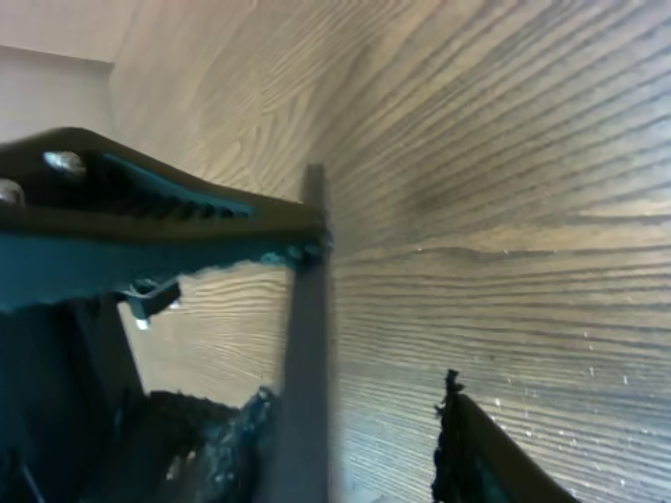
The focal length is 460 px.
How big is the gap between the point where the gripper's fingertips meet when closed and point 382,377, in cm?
20.0

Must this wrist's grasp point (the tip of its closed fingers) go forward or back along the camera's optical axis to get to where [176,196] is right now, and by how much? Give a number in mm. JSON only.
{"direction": "forward", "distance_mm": 20}

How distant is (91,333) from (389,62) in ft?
0.656

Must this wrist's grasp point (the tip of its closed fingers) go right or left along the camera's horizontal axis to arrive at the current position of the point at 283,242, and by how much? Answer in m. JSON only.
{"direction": "left", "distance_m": 0.018}

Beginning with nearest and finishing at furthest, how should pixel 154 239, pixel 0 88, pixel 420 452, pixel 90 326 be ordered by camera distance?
pixel 154 239
pixel 90 326
pixel 420 452
pixel 0 88

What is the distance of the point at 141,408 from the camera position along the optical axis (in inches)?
6.58

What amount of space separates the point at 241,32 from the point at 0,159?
1.103 feet

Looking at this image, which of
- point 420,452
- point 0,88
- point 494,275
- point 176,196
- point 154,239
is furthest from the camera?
point 0,88

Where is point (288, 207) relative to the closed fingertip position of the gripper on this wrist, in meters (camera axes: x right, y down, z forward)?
(-0.018, -0.045, 0.012)

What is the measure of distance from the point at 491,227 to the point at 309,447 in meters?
0.170

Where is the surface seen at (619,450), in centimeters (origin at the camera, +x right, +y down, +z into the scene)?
(11.4, 8.0, 17.2)

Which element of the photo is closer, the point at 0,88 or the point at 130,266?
the point at 130,266

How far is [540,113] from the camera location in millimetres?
183

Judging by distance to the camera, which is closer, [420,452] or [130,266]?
[130,266]

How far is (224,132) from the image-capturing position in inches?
17.35

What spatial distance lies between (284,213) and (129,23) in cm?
68.1

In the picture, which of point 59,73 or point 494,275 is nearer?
point 494,275

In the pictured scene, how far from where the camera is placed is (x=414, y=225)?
0.251 m

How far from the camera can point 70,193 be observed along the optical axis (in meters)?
0.110

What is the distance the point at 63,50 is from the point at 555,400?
2.620 feet

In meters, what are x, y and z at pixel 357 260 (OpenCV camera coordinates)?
(0.015, 0.006, 0.296)

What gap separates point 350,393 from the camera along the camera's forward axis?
1.049 ft

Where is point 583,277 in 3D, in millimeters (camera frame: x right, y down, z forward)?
(101, 11, 176)

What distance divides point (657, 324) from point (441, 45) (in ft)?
0.522

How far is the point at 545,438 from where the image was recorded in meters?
0.198

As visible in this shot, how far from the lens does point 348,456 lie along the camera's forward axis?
331mm

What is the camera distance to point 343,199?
30.0 centimetres
